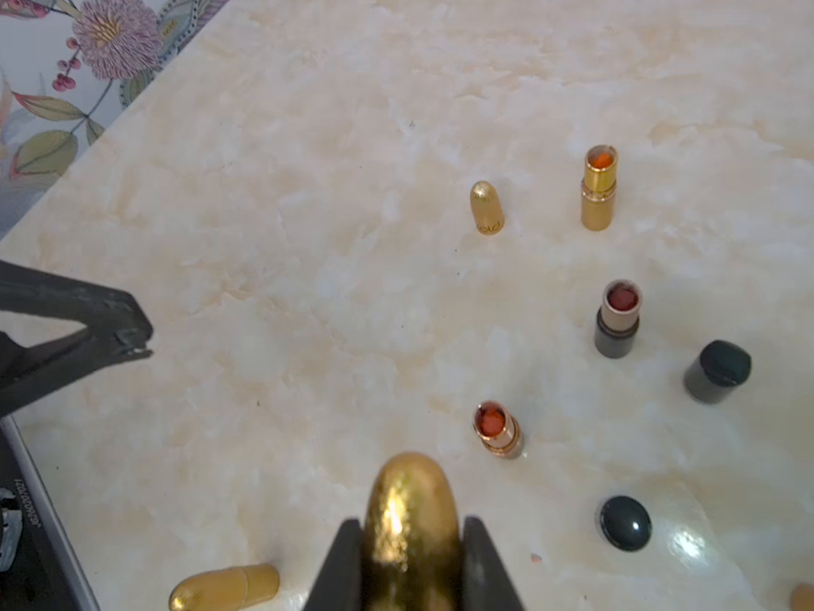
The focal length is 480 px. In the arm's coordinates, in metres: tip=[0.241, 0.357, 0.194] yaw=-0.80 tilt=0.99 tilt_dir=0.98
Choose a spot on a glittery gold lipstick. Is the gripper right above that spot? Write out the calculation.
Glittery gold lipstick: pixel (410, 581)
Where the gripper would land: (413, 553)
Gap right in the image ≈ 0.004 m
Gap up in the image ≈ -0.004 m
Image right, in the arm's axes = (cos(yaw), sin(yaw)) = (cos(-0.80), sin(-0.80)) = (0.697, -0.717)
Image up, in the arm's axes = (-sin(yaw), cos(yaw)) = (0.717, 0.697)
Move = gap right × image right + gap up × image up = 0.004 × (0.697, -0.717) + (-0.004) × (0.717, 0.697) = (0.000, -0.006) m
Goal = tip + move = (0.241, 0.357) + (0.000, -0.006) = (0.241, 0.351) m
Length of the move = √(0.000² + (-0.006)²) = 0.006 m
Lined up (within 0.02 m)? 0.006 < 0.02, so yes
